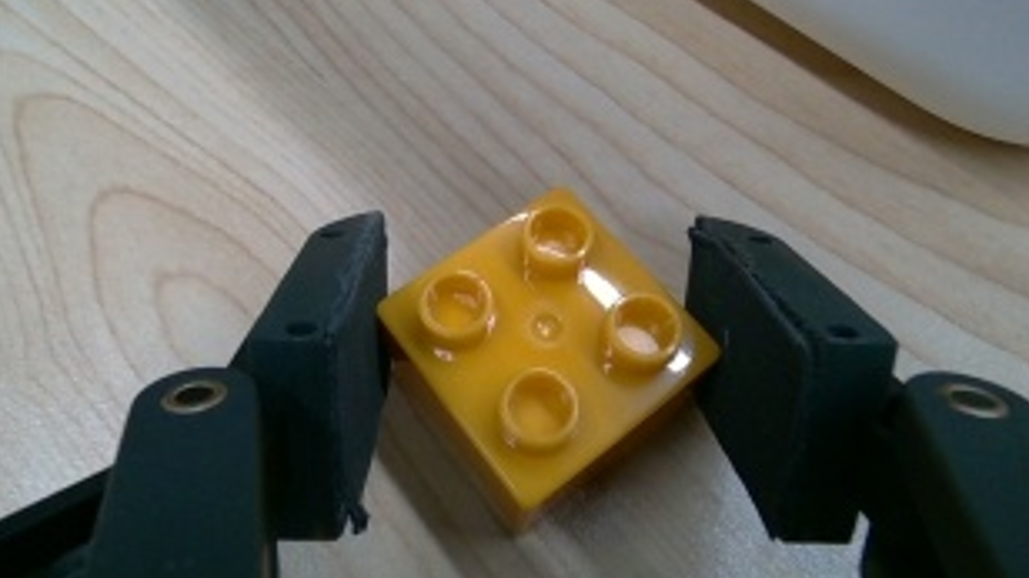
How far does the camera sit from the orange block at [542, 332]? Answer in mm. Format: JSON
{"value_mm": 83}

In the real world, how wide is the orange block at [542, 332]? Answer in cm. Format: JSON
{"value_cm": 2.9}

